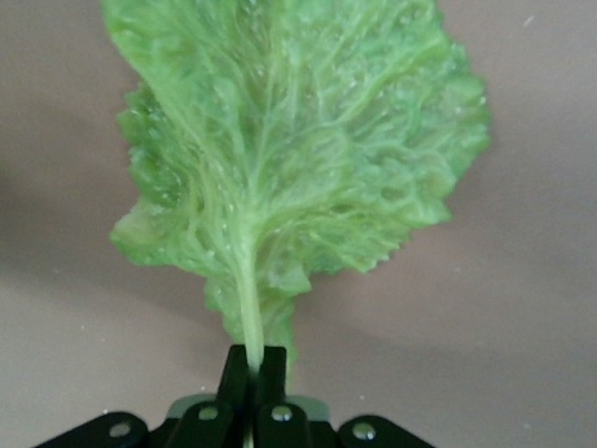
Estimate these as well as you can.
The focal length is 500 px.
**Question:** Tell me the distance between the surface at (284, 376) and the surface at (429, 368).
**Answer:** The surface at (429, 368) lies at a distance from the surface at (284, 376) of about 0.070 m.

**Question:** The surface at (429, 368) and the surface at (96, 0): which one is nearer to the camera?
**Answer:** From the camera's viewpoint, the closer of the surface at (429, 368) and the surface at (96, 0) is the surface at (96, 0).

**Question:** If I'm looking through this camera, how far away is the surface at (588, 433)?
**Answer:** From the lens, the surface at (588, 433) is about 0.190 m away.

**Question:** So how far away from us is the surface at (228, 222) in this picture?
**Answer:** The distance between the lens and the surface at (228, 222) is 0.149 m.

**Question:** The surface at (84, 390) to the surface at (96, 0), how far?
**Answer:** The estimated distance from the surface at (96, 0) to the surface at (84, 390) is 0.160 m.

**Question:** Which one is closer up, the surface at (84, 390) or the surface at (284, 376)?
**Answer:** In this photo, of the surface at (84, 390) and the surface at (284, 376), the one closer to the camera is the surface at (284, 376).

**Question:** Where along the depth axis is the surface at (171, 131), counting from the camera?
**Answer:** The depth of the surface at (171, 131) is 0.151 m.

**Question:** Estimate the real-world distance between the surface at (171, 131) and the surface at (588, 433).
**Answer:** The surface at (588, 433) lies at a distance from the surface at (171, 131) of about 0.184 m.

